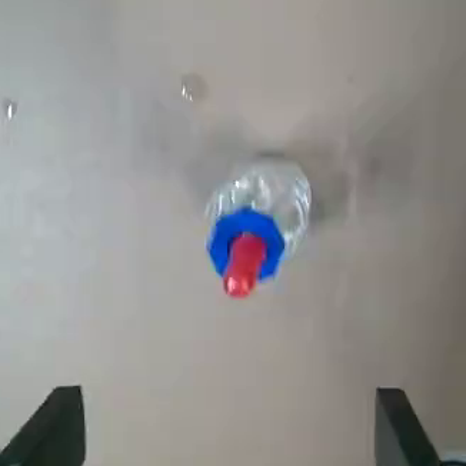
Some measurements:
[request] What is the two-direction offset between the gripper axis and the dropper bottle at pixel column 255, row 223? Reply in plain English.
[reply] Aligning the claw with the dropper bottle at pixel column 255, row 223 in the end effector's frame takes 0.4 cm right and 3.5 cm up.
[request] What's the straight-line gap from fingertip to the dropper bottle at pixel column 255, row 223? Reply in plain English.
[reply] Straight-line range from the fingertips to the dropper bottle at pixel column 255, row 223: 10.9 cm.
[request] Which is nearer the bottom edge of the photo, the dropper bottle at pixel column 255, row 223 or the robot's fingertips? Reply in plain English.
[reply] The robot's fingertips are nearer the bottom of the photo than the dropper bottle at pixel column 255, row 223.
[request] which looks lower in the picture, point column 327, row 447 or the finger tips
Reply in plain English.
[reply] In the picture, point column 327, row 447 appears lower than the finger tips.
